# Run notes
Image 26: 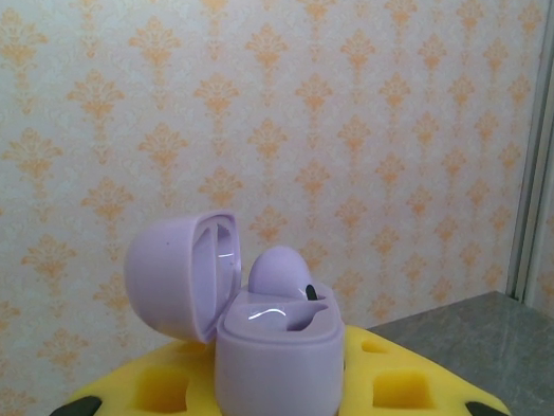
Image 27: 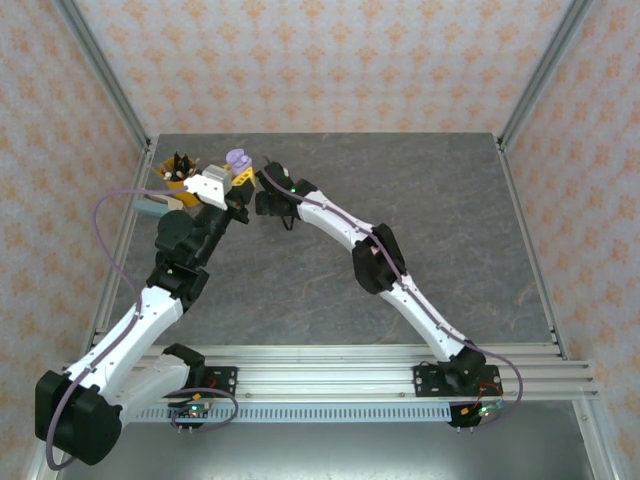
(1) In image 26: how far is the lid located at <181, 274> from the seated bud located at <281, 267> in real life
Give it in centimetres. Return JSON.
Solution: {"result_cm": 3}
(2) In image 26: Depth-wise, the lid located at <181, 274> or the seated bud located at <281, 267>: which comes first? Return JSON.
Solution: {"result": "lid"}
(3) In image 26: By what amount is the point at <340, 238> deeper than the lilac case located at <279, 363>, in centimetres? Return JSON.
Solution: {"result_cm": 61}
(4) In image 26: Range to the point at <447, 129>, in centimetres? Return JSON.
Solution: {"result_cm": 71}
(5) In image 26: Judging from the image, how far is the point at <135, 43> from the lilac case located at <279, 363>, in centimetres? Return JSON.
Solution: {"result_cm": 50}
